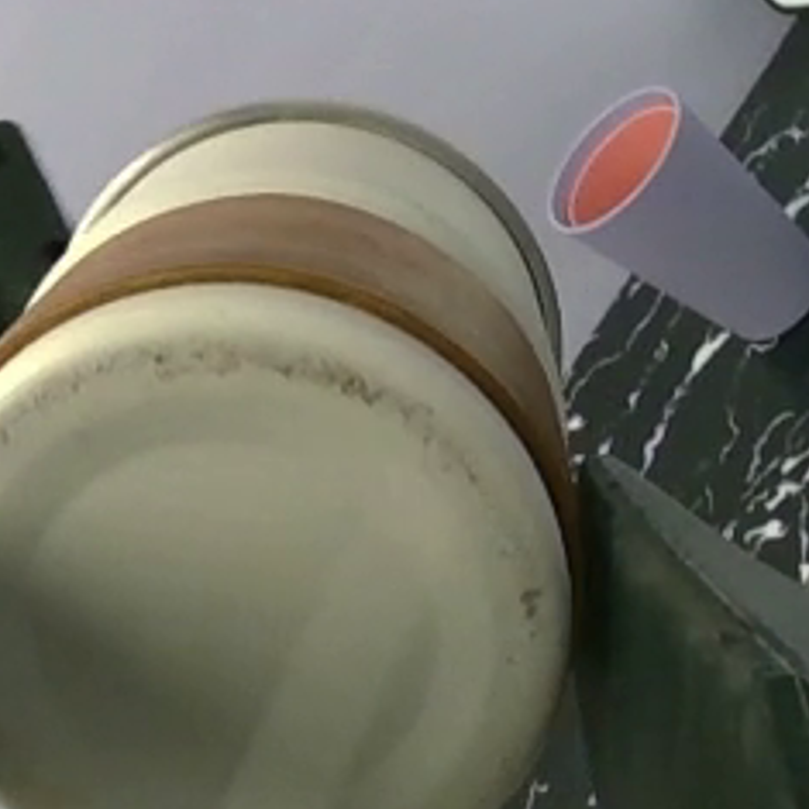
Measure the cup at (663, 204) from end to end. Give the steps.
Real size ≈ 14.4 cm
Endpoints: (586, 134), (794, 325)
Apparent size = √((794 - 586)² + (325 - 134)²) = 282 px
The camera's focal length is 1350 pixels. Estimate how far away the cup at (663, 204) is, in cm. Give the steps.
Distance from the camera = focal length × real size / apparent size = 1350 × 14.4 / 282 = 68.9 cm
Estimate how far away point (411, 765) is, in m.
0.127
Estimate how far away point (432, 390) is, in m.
0.118
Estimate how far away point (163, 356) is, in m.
0.118
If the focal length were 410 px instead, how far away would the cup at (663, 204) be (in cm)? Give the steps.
Distance from the camera = focal length × real size / apparent size = 410 × 14.4 / 282 = 20.9 cm
